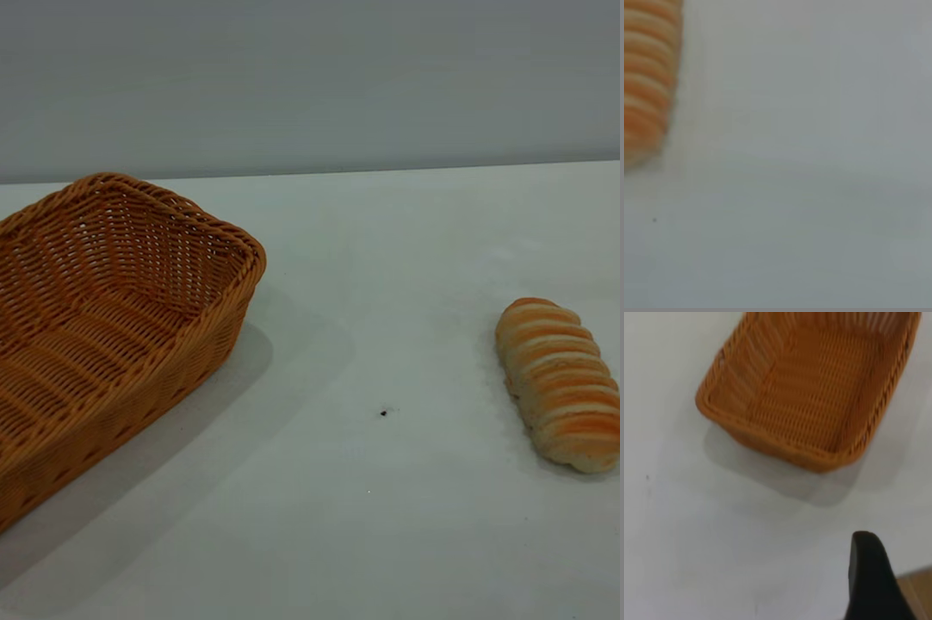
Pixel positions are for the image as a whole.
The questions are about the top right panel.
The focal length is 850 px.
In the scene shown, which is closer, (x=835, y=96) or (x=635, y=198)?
(x=635, y=198)

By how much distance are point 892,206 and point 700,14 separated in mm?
186

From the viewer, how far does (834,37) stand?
22.41 inches

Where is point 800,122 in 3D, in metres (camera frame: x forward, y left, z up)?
(0.528, -0.014, 0.019)

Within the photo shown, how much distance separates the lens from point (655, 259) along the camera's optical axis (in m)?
0.468

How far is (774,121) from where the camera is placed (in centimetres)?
52.8

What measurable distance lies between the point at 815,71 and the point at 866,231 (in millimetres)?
119

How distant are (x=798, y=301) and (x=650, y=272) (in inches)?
3.27

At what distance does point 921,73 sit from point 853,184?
97mm

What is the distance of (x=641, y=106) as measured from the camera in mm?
481

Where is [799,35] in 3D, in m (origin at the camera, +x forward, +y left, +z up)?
(0.568, -0.014, 0.077)

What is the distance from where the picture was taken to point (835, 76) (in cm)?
55.1

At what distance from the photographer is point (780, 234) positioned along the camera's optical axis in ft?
1.583

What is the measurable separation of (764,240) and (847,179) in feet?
0.211

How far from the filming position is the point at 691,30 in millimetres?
565

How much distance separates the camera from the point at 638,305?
45.1 centimetres

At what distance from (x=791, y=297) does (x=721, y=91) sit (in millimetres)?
147

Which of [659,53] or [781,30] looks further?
[781,30]

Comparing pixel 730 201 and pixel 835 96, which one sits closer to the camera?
pixel 730 201

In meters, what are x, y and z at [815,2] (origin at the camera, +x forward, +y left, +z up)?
(0.586, -0.024, 0.102)

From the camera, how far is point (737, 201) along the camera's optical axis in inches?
19.41
